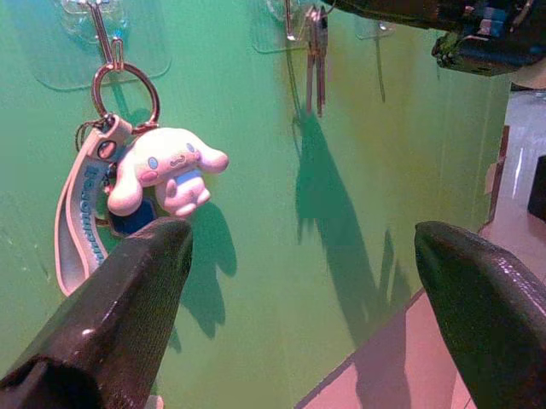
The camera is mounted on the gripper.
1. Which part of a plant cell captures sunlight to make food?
The chloroplast.
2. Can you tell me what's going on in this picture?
A white, long-eared character keychain with a pale strap hangs from a clear hook on a green surface, with keys hanging from another hook nearby and dark gripper fingers reaching in from below.
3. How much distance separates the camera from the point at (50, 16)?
122 millimetres
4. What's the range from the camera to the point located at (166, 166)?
137 millimetres
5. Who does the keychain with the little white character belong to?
The photo can't tell me that.
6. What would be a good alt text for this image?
A cute white character keychain hanging on a green surface in front of a robot gripper.
